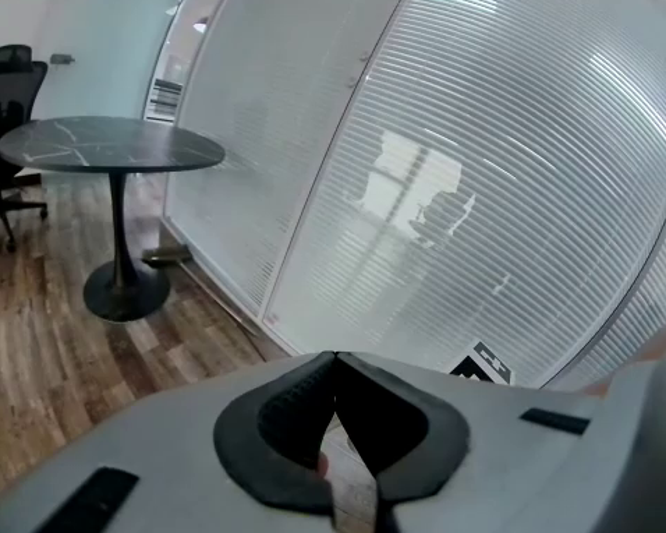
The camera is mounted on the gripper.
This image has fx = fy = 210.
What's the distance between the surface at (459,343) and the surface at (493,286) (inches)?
9.0 inches
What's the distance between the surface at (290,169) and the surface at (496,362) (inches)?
30.7 inches
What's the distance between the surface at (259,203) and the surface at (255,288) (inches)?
16.2 inches
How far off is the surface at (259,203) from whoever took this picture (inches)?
32.6 inches
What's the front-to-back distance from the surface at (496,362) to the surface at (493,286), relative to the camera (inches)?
14.4 inches
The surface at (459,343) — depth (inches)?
25.3 inches
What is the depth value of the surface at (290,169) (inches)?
28.3 inches
